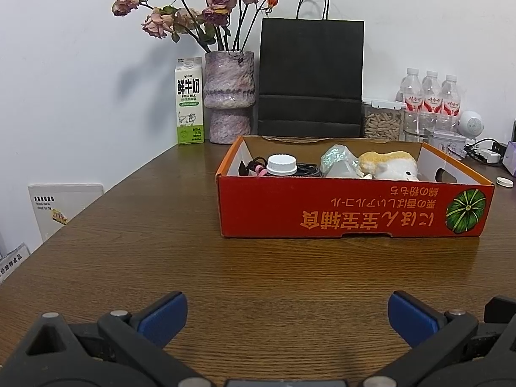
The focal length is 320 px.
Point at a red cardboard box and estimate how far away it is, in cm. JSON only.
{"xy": [254, 206], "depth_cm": 33.5}
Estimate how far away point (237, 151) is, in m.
0.450
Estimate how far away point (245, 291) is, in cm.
27.2
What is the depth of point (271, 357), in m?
0.206
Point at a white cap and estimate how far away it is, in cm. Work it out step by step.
Pixel: (280, 164)
Opposite edges: (266, 164), (296, 164)
Apparent span = 296 - 266 = 30 px
Physical span: about 4.0 cm
Distance = focal length * physical span / apparent span = 320 * 4.0 / 30 = 42.7 cm
